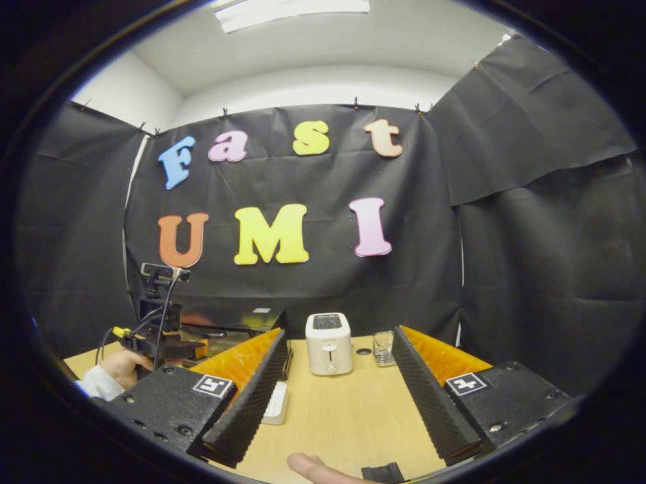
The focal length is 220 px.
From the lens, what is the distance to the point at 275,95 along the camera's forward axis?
1.103 meters

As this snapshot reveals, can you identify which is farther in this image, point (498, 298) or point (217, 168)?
point (217, 168)

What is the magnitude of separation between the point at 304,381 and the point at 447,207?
3.473 ft

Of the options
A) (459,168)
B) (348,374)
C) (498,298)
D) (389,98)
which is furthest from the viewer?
(389,98)

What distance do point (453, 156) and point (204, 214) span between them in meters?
1.318

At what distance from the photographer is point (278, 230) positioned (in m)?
0.941

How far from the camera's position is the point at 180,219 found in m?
0.882

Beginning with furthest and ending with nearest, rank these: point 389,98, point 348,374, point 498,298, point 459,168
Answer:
point 389,98 > point 459,168 > point 498,298 > point 348,374

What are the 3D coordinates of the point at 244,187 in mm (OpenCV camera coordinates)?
(-382, -300, 973)

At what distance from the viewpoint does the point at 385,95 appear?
44.19 inches

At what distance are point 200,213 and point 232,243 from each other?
0.253 m

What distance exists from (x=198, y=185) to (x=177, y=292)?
60.8cm

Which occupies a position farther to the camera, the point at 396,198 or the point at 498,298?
the point at 396,198

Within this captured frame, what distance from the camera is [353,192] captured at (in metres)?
0.978

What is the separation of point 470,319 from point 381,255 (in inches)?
22.97

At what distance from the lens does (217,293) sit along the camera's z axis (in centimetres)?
84.3

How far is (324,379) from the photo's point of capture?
49.5 centimetres

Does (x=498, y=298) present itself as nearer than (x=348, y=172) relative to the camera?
Yes

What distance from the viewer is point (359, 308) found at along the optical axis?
0.884 metres

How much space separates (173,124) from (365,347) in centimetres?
182.9

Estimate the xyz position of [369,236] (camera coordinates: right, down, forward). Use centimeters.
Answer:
(20.2, -2.6, 93.2)

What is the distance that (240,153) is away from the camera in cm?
100.3

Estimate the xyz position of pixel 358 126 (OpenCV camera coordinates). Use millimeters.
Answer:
(192, -739, 1043)
